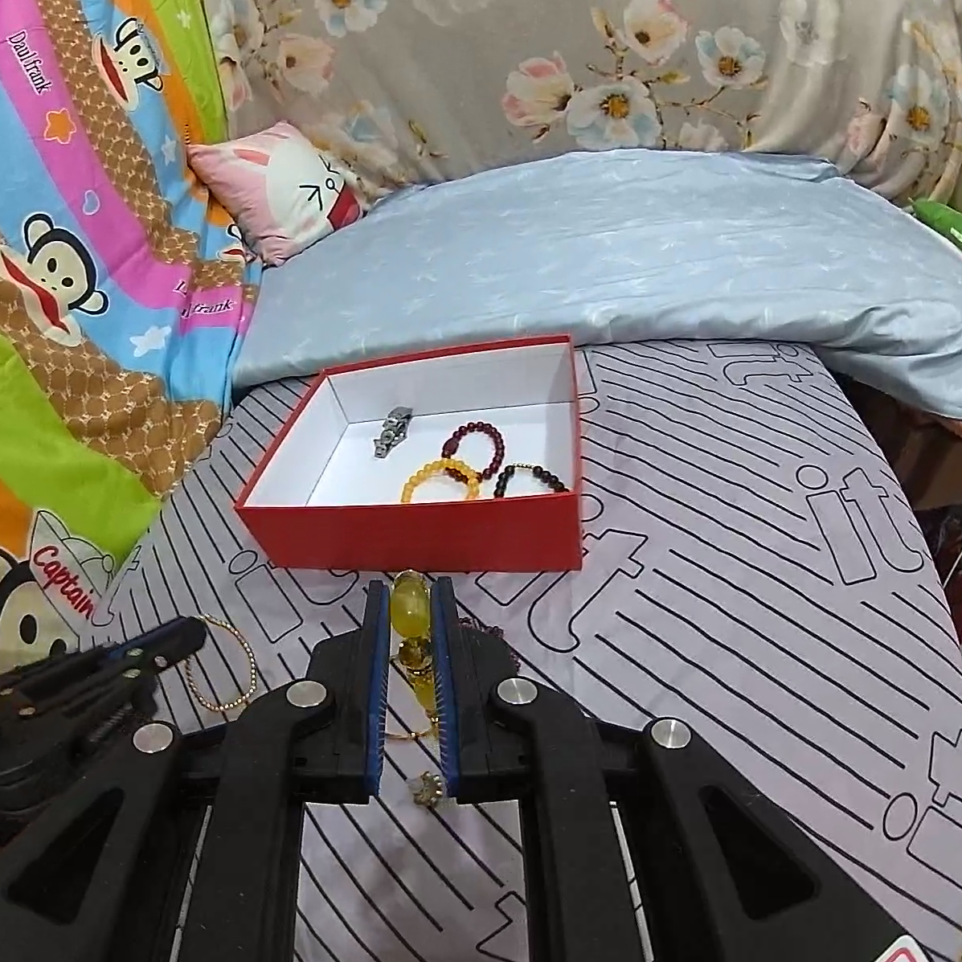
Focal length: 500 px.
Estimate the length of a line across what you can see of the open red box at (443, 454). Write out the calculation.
Real size ≈ 24.2 cm
Edges: (267, 454), (581, 454)
Size in the image = 581 − 267 = 314 px
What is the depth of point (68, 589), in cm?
38.1
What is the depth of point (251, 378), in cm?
60.1
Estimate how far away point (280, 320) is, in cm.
68.5
